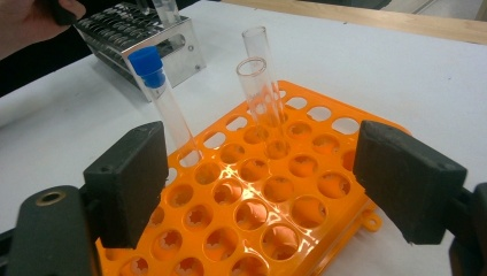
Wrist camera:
Would pushing the blue cap located at 144,59 to the left, as seen from the camera, move it toward the test tube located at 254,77? Answer: No.
If the robot visits the test tube first and then the blue cap located at 144,59, which way does it travel between them, right or left? Answer: Left.
